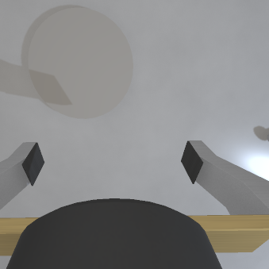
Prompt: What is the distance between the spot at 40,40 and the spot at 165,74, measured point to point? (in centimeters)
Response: around 12.5 cm

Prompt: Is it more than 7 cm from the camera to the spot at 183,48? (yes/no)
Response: yes

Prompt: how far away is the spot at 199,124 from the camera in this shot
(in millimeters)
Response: around 185 mm

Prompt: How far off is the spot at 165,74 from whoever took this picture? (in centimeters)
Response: around 16.5 cm

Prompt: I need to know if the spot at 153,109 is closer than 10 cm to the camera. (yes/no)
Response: no

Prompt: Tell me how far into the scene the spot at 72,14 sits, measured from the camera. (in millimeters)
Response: around 131 mm

